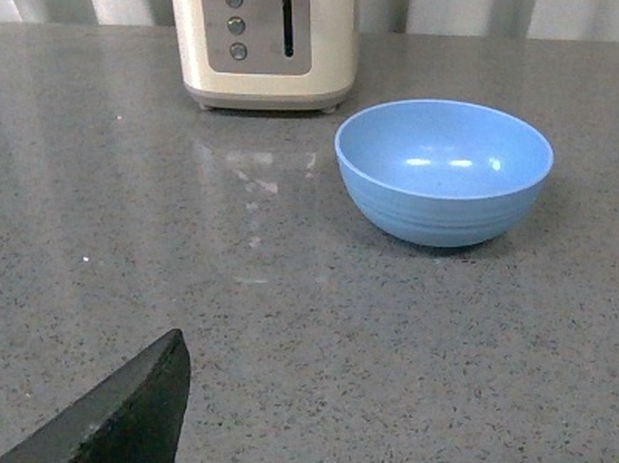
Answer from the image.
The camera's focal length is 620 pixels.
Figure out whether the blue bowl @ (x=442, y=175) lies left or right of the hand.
right
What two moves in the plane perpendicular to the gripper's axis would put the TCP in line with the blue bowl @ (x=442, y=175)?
1.4 in right / 4.8 in down
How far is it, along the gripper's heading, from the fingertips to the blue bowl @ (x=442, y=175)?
12.8 in
